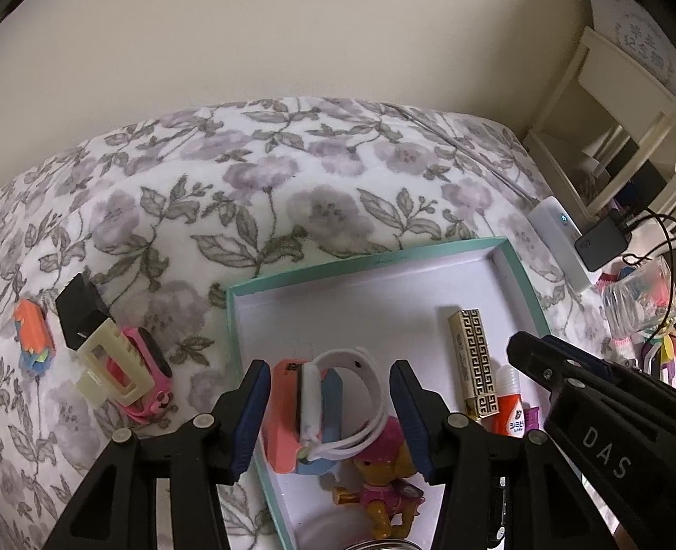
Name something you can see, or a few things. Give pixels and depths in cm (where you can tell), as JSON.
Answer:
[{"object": "black block", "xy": [80, 316]}, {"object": "blanket", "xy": [283, 184], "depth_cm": 24.9}, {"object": "tray", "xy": [362, 265], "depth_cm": 19.4}, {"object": "pink toy", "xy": [162, 388], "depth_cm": 14.6}, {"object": "cream clip", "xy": [109, 370], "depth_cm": 14.0}, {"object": "orange toy", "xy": [33, 335]}]

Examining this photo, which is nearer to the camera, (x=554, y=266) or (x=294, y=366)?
(x=294, y=366)

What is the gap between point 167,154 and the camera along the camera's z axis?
0.258 m

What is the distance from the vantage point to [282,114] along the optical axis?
30.1 cm

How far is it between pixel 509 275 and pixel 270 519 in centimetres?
26.7

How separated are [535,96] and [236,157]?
520mm

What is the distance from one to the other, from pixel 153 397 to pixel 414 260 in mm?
207

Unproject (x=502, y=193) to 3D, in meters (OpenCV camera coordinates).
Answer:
(0.198, -0.101, 0.293)

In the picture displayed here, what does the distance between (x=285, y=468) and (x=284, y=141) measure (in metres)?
0.292

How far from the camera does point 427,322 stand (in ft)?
0.666

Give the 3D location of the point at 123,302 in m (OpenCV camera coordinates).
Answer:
(-0.171, 0.019, 0.180)

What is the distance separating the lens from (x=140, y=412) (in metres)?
0.137

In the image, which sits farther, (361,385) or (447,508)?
(361,385)

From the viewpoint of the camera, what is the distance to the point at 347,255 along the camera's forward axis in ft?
0.731

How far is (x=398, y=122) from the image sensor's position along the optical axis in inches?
12.78

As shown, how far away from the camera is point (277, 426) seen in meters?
0.141

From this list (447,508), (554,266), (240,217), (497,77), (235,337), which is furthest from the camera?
(497,77)

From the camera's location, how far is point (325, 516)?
0.132 meters
